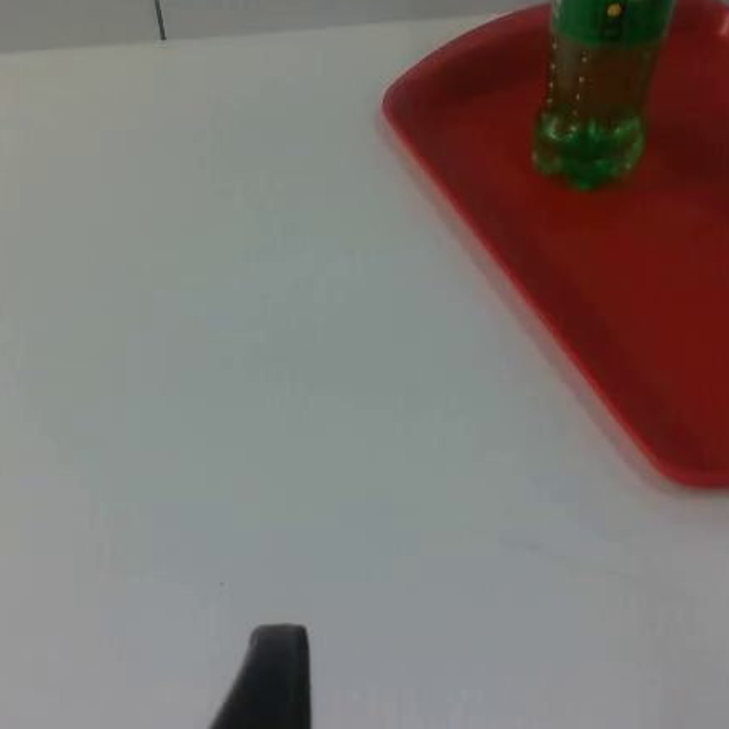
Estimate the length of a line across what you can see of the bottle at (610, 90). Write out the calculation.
Real span ≈ 5.3 cm
Opposite edges: (548, 81), (646, 96)
Span in pixels = √((646 - 548)² + (96 - 81)²) = 99 px
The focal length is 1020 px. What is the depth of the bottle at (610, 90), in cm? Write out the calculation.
Distance = focal length × real span / span in pixels = 1020 × 5.3 / 99 = 54.6 cm
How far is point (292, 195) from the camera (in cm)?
61.9
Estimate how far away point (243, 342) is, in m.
0.543
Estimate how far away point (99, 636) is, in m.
0.437
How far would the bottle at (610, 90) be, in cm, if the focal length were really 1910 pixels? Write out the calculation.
Distance = focal length × real span / span in pixels = 1910 × 5.3 / 99 = 102.3 cm
